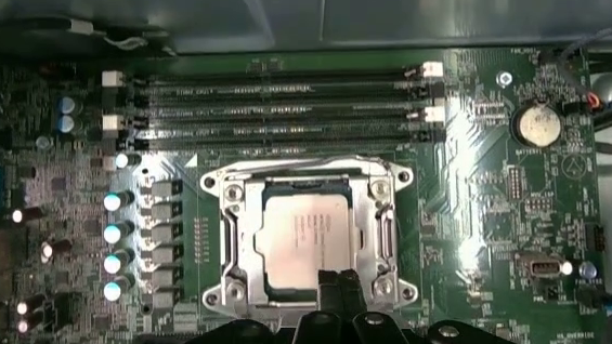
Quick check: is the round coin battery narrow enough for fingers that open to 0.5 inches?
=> no
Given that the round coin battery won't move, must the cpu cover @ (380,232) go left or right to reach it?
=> right
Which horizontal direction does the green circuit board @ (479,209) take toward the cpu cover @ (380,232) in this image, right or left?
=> left
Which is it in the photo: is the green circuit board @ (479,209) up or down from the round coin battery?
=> down
